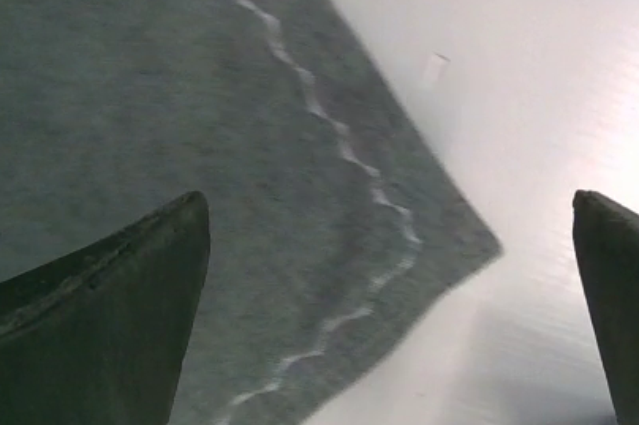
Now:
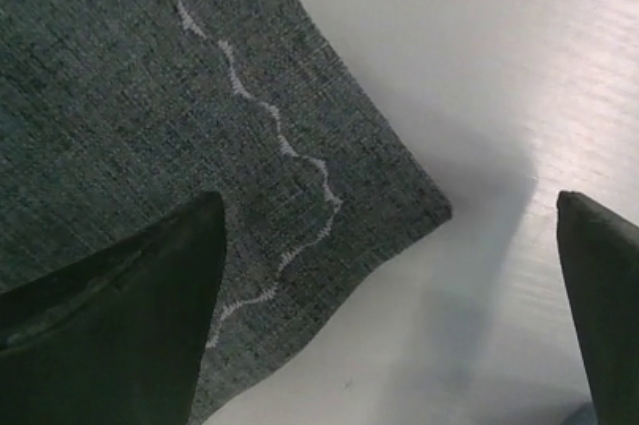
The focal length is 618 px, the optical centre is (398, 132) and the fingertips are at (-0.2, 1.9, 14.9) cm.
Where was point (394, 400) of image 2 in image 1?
[457, 405]
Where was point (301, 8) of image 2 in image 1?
[395, 99]
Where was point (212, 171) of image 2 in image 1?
[326, 216]
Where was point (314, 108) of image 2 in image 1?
[402, 170]
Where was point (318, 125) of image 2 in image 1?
[404, 183]
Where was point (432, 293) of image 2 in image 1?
[488, 315]
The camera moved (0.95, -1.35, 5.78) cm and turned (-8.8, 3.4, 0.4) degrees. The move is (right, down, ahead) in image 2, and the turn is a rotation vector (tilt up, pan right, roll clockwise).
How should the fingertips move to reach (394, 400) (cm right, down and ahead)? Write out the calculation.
Same point in image 1: (457, 405)
Lens distortion: small
Without the rotation = (457, 405) rotated by (8.8, -3.4, -0.4) degrees = (419, 297)
Disparity in y = 297 − 400 = -103 px
Pixels from centre = 297 − 132 = 165 px
Depth = (focal length × move down − pixels from centre × move ahead) / disparity = (618 × (-1.35) − 165 × 5.78) / (-103) = (-834.3 − 953.7) / (-103) = -1788 / (-103) = 17.4 cm
Right of the camera = (x − centre x) × depth / focal length = (394 − 398) × 17.4 / 618 = -0.1 cm
Down from the camera = (y − centre y) × depth / focal length = (400 − 132) × 17.4 / 618 = 7.5 cm
From the fingertips = (right, down, depth) − fingertips = (-0.1, 7.5, 17.4) − (-0.2, 1.9, 14.9) = (0.1, 5.6, 2.5) cm
Is that point where the fingertips would close? no
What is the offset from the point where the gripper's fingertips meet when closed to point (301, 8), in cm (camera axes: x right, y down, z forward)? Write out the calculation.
Same point in image 1: (395, 99)
Lens distortion: small
Without the rotation = (395, 99) rotated by (8.8, -3.4, -0.4) degrees = (357, 2)
Disparity in x = 357 − 301 = 56 px
Pixels from centre = 357 − 398 = -41 px
Depth = (focal length × move right − pixels from centre × move ahead) / disparity = (618 × 0.95 − (-41) × 5.78) / 56 = (587.1 − (-236.98)) / 56 = 824.08 / 56 = 14.7 cm
Right of the camera = (x − centre x) × depth / focal length = (301 − 398) × 14.7 / 618 = -2.3 cm
Down from the camera = (y − centre y) × depth / focal length = (8 − 132) × 14.7 / 618 = -2.9 cm
From the fingertips = (right, down, depth) − fingertips = (-2.3, -2.9, 14.7) − (-0.2, 1.9, 14.9) = (-2.1, -4.8, -0.2) cm
Is that point where the fingertips would close? no
